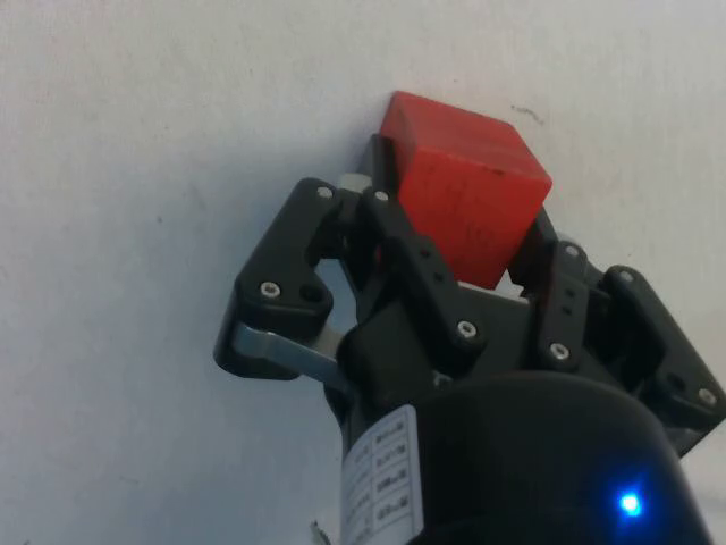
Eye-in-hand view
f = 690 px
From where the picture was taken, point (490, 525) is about 9.9 cm away.
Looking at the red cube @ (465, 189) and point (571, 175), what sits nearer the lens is the red cube @ (465, 189).
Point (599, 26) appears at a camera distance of 24.9 cm.
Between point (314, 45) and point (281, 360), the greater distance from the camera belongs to point (314, 45).
